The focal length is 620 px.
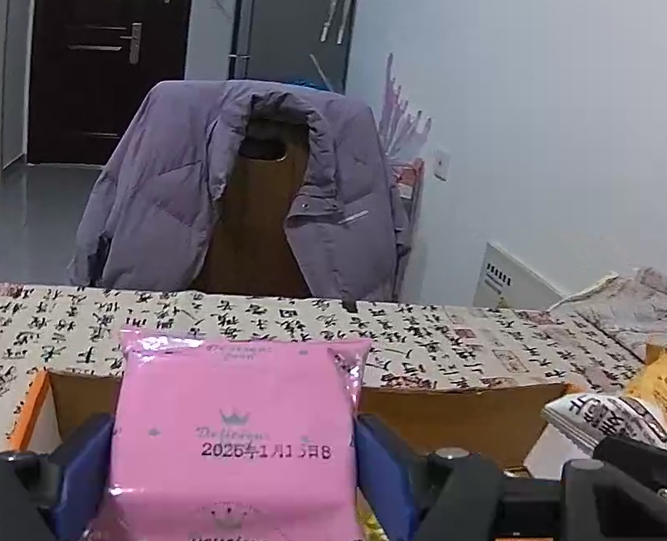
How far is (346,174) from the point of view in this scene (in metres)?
1.16

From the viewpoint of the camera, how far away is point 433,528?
8.1cm

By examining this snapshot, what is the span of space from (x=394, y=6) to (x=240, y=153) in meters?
1.53

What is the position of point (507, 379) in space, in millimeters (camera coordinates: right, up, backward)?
(158, -96, -540)

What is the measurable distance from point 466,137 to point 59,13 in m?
3.54

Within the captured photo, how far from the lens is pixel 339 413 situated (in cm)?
14.8

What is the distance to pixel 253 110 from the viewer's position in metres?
1.10

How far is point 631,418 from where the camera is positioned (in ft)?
0.60

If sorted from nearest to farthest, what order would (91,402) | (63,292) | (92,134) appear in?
(91,402) < (63,292) < (92,134)

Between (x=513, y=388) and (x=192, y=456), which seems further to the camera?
(x=513, y=388)

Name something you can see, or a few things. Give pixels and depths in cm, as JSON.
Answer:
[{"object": "pink snack packet", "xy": [238, 437], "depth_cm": 13.9}, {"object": "purple jacket", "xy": [166, 186], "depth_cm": 107.7}, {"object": "orange cardboard box", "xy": [450, 416], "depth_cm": 36.8}]

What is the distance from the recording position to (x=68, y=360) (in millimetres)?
444

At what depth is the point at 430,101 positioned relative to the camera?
2.04 metres

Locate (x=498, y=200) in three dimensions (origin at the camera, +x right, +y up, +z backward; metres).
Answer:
(0.441, 0.185, -1.609)

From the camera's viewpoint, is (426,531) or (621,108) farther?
(621,108)

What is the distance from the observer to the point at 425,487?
0.11m

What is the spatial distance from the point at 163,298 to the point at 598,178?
0.98m

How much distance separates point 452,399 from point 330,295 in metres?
0.81
